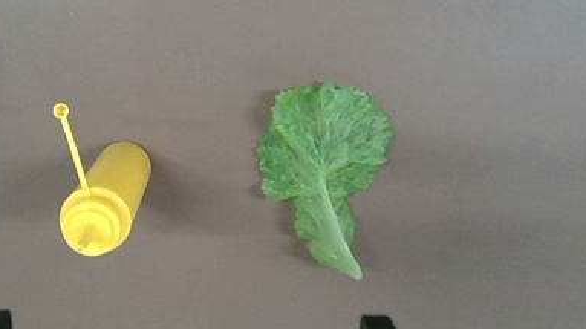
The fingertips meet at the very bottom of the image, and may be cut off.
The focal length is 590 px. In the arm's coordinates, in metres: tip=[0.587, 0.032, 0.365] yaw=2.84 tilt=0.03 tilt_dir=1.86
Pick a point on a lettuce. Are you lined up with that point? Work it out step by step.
Lettuce: pixel (325, 149)
Going straight down, the gripper lands at: (206, 120)
Gap right in the image ≈ 0.103 m
Gap up in the image ≈ -0.024 m
Image right, in the arm's axes = (cos(yaw), sin(yaw)) = (cos(2.84), sin(2.84)) = (-0.955, 0.297)
Image up, in the arm's axes = (-sin(yaw), cos(yaw)) = (-0.297, -0.955)
Move = gap right × image right + gap up × image up = 0.103 × (-0.955, 0.297) + (-0.024) × (-0.297, -0.955) = (-0.091, 0.054) m
Target = tip + move = (0.587, 0.032) + (-0.091, 0.054) = (0.496, 0.086) m
Distance to move = √((-0.091)² + 0.054²) = 0.106 m
Lined up (within 0.02 m)? 0.106 ≥ 0.02, so no
